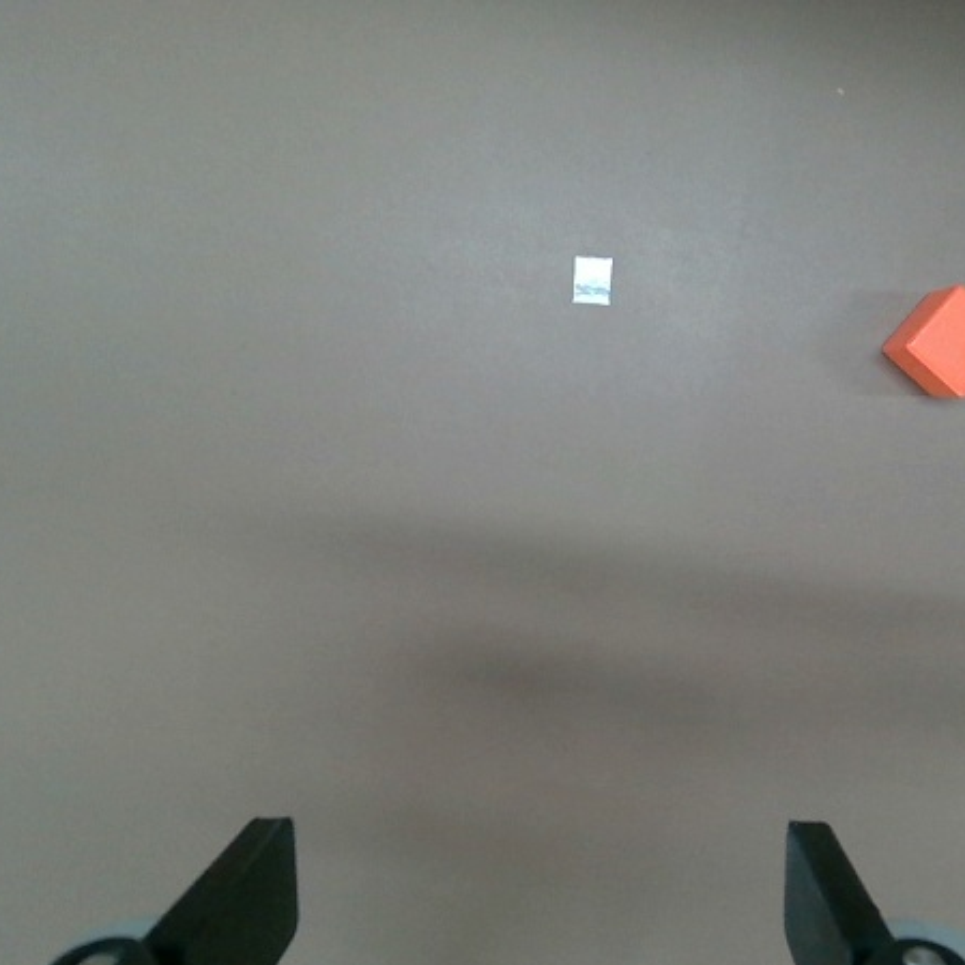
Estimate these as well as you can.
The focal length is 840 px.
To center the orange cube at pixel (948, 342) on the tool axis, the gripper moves 0.224 m to the right and 0.142 m up.
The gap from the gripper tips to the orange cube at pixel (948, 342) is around 0.441 m.
